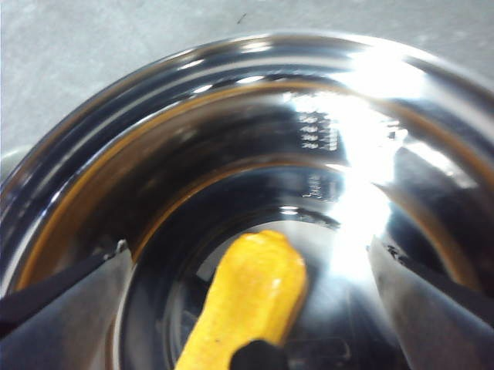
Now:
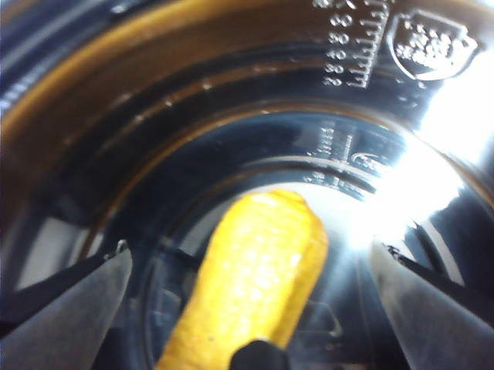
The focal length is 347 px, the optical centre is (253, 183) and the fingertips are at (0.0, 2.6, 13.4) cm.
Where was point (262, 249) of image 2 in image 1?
[252, 275]
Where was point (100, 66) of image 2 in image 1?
[135, 138]
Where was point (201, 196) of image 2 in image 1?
[213, 232]
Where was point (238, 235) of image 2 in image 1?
[235, 265]
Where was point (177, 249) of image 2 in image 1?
[194, 276]
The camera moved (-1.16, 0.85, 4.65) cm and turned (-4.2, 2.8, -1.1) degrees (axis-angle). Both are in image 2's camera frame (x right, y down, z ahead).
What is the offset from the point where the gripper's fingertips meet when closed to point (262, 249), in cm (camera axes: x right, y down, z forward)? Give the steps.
Same point in image 1: (252, 275)
Lens distortion: small
Corrected for the turn = (252, 275) rotated by (4.2, -2.8, 1.1) degrees = (234, 248)
Shift in x = 234 − 262 = -28 px
Pixels from centre = 234 − 253 = -19 px
Depth = (focal length × move right − pixels from centre × move ahead) ÷ shift = (347 × (-1.16) − (-19) × 4.65) ÷ (-28) = (-402.52 − (-88.35)) ÷ (-28) = -314.17 ÷ (-28) = 11.2 cm
Right of the camera = (x − centre x) × depth ÷ focal length = (262 − 253) × 11.2 ÷ 347 = 0.3 cm
Down from the camera = (y − centre y) × depth ÷ focal length = (249 − 183) × 11.2 ÷ 347 = 2.1 cm
Offset = (right, down, depth) − fingertips = (0.3, 2.1, 11.2) − (0.0, 2.6, 13.4) = (0.3, -0.5, -2.2) cm
Between the fingers? maybe
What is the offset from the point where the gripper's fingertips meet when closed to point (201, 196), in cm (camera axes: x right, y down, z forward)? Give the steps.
Same point in image 1: (213, 232)
Lens distortion: small, but the point shifts too little to triangulate reliably
Depth by eye ≈ 18.4 cm
Right of the camera = (x − centre x) × depth ÷ focal length = (201 − 253) × 18.4 ÷ 347 = -2.8 cm
Down from the camera = (y − centre y) × depth ÷ focal length = (196 − 183) × 18.4 ÷ 347 = 0.7 cm
Offset = (right, down, depth) − fingertips = (-2.8, 0.7, 18.4) − (0.0, 2.6, 13.4) = (-2.8, -1.9, 5.0) cm
Between the fingers? no
